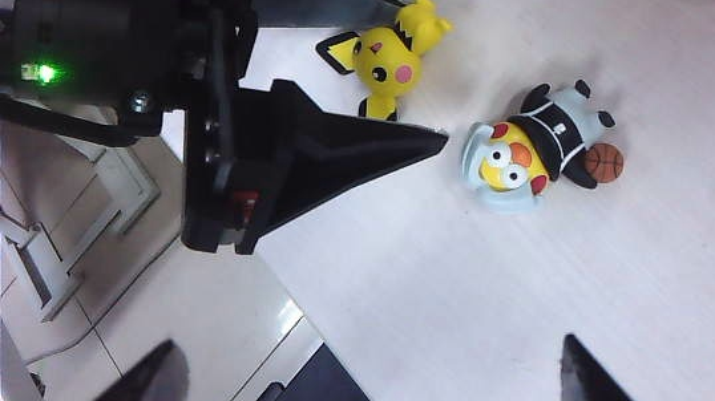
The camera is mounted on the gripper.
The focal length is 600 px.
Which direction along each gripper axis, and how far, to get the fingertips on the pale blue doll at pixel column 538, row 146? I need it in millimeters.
right 47 millimeters, down 52 millimeters, forward 132 millimeters
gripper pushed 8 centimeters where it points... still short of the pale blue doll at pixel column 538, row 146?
yes
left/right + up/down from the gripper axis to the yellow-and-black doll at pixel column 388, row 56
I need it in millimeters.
left 14 millimeters, down 35 millimeters
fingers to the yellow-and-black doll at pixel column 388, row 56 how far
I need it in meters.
roughly 0.179 meters
